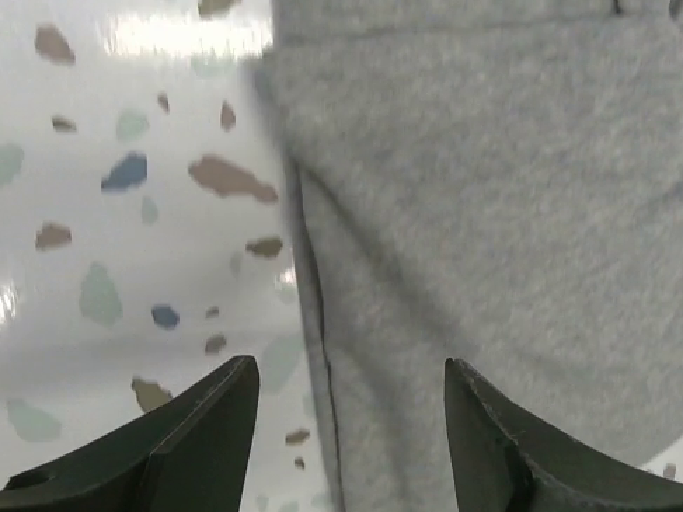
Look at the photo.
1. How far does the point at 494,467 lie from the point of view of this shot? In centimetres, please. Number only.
8.5
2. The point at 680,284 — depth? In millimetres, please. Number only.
254
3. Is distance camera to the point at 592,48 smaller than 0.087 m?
no
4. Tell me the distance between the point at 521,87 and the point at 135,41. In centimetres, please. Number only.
13.2
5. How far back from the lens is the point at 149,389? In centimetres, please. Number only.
19.4
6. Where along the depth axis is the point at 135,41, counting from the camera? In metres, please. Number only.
0.171
